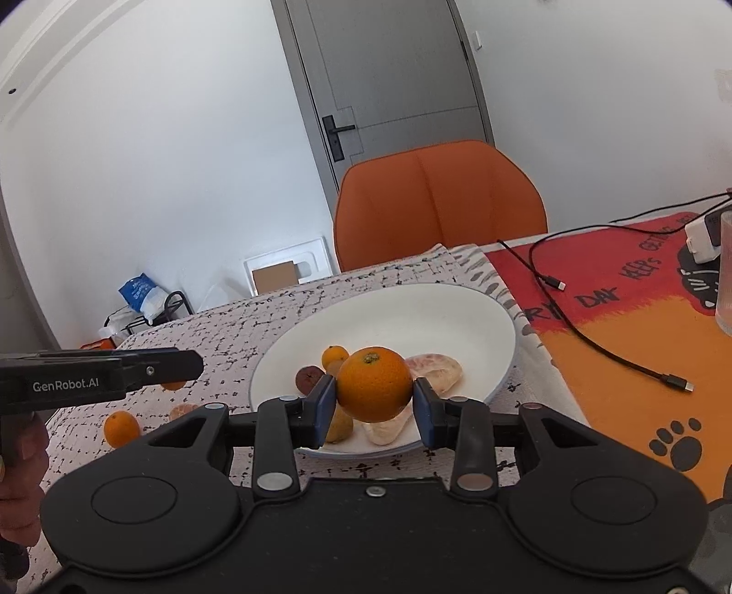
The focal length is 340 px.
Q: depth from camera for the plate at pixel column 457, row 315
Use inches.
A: 11.5
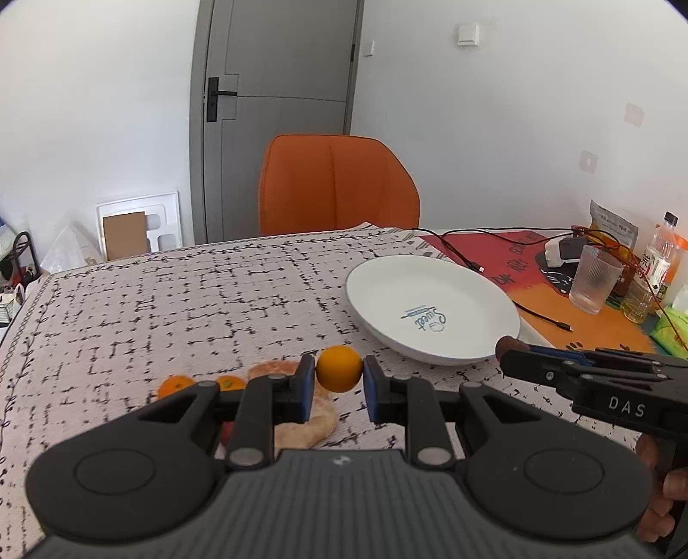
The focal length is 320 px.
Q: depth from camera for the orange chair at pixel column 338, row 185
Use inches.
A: 33.7
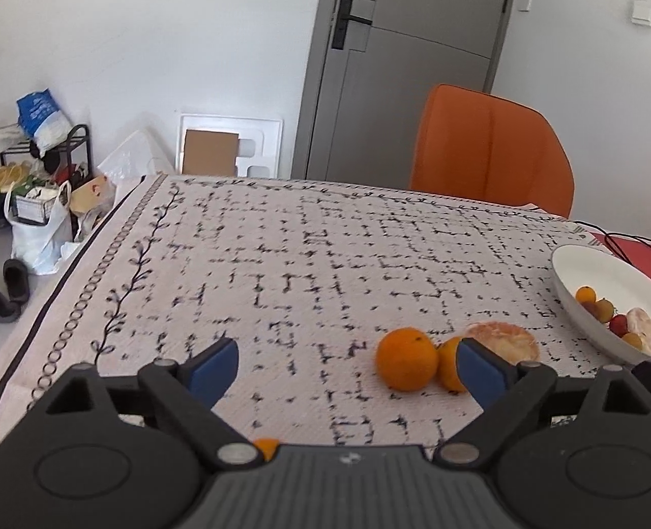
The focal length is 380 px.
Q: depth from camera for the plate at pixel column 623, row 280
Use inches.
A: 14.6
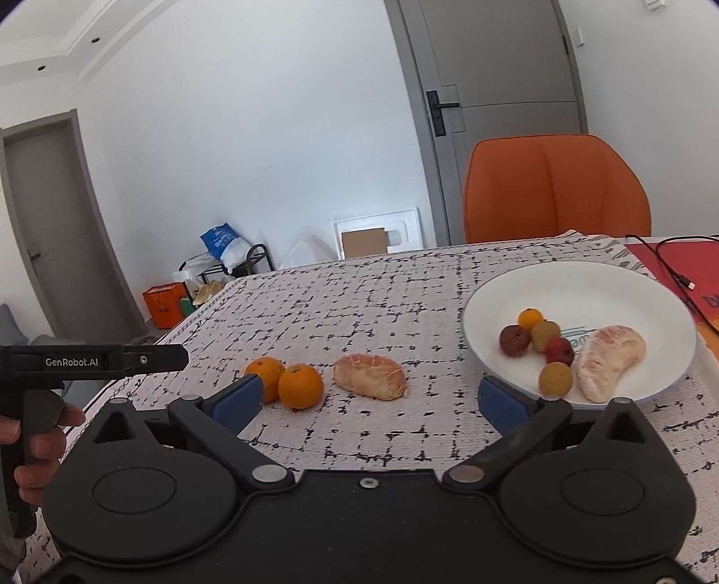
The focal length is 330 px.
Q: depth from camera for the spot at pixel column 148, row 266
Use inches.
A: 90.8
